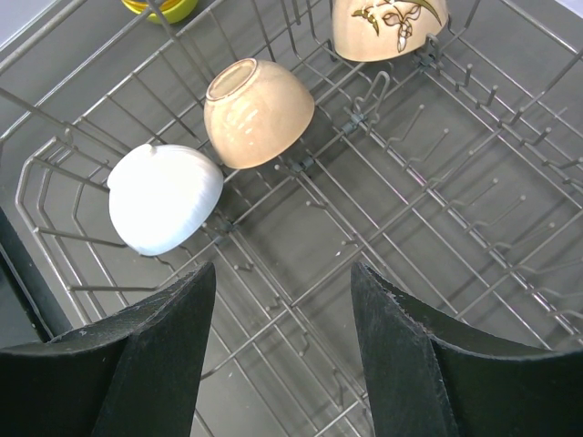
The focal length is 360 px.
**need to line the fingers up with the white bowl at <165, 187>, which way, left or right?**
Left.

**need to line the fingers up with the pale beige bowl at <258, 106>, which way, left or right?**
Left.

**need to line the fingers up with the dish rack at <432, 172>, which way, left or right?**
Right.

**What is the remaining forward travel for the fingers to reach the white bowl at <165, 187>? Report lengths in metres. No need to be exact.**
Still 0.14 m.

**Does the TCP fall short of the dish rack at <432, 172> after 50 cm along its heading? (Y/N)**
N.

